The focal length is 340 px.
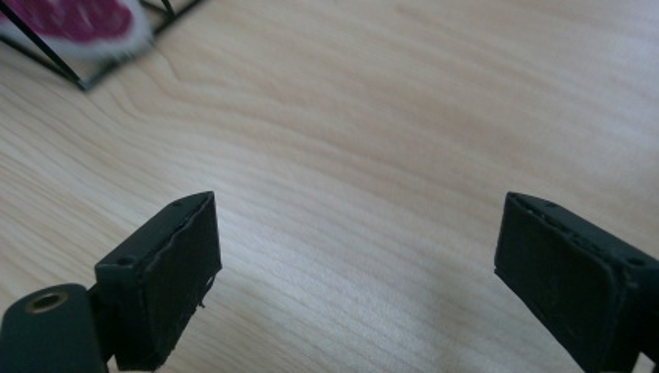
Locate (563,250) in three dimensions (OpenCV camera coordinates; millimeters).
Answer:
(49, 14, 70)

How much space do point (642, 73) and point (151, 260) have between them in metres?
0.229

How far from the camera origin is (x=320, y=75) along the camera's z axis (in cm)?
17.1

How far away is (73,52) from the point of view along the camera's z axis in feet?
0.546

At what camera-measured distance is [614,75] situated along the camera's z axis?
16.8 cm

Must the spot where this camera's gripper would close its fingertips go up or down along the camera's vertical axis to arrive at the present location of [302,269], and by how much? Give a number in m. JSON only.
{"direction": "down", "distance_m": 0.024}

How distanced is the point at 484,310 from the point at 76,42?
0.213m

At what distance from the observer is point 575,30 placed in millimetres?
185

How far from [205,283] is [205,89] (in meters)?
0.113

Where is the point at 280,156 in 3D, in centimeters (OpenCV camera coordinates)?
(-2.1, -1.3, 14.8)

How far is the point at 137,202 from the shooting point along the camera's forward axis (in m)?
0.137

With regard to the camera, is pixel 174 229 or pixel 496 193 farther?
pixel 496 193

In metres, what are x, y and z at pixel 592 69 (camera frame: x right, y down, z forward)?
(0.134, -0.060, 0.171)

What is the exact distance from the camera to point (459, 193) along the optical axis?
138mm

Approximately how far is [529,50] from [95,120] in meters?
0.221

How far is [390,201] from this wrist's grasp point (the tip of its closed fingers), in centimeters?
2.9

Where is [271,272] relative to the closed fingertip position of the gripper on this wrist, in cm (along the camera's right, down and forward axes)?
(-3.0, 2.5, 1.1)

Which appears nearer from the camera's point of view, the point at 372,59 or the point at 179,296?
the point at 179,296

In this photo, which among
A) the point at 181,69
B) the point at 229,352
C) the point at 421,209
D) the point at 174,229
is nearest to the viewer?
the point at 174,229

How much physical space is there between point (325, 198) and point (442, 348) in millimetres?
68

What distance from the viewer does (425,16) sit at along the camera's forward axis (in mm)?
192

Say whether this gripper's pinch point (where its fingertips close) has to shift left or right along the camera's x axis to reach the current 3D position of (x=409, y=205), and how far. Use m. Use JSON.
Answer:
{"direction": "right", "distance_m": 0.024}

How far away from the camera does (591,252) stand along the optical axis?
64 millimetres

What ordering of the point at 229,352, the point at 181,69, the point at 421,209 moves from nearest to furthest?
the point at 229,352, the point at 421,209, the point at 181,69

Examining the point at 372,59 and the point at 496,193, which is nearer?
the point at 496,193

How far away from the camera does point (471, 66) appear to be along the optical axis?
17.3cm

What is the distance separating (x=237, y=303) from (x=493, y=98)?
146 millimetres
